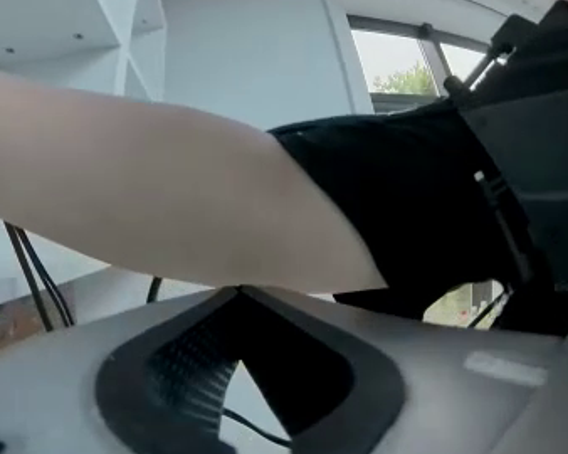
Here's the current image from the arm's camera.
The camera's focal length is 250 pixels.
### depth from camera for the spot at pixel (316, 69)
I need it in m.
1.016 metres

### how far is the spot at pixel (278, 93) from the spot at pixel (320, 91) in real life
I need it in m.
0.193 metres

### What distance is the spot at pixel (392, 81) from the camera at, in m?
1.473 metres

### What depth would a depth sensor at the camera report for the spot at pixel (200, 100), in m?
0.890 metres

